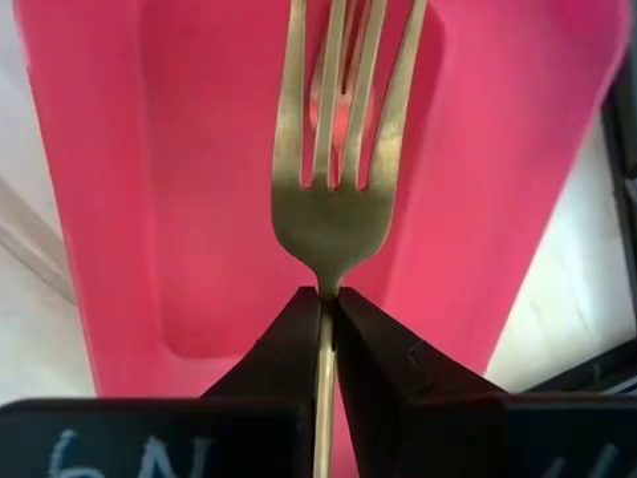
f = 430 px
Query: How far does the point at (627, 262) lie from the point of view of this shot?
[A] 22.8 cm
[B] 49.0 cm
Result: [A] 22.8 cm
Query: Report the point-to-point distance between the point at (279, 233) and the point at (27, 149).
[A] 22.2 cm
[B] 43.7 cm
[C] 11.3 cm
[D] 86.0 cm
Result: [C] 11.3 cm
Query: What's nearer the camera in this picture, the point at (27, 149) or the point at (412, 239)?
[A] the point at (27, 149)
[B] the point at (412, 239)
Result: [A] the point at (27, 149)
Query: which one closer to camera, the point at (49, 255) or the point at (398, 387)?
[A] the point at (398, 387)
[B] the point at (49, 255)
Result: [A] the point at (398, 387)
Query: I need to know: is the point at (279, 233) over 20 cm from the camera?
[A] Yes
[B] No
Result: [B] No
Query: Checking: how far is the point at (49, 255) from the point at (627, 262)?
[A] 55.3 cm
[B] 27.3 cm
[C] 6.7 cm
[D] 13.5 cm
Result: [B] 27.3 cm
Query: Estimate how far from the lens the point at (402, 292) is.
[A] 7.8 cm
[B] 20.9 cm
[C] 12.8 cm
Result: [B] 20.9 cm
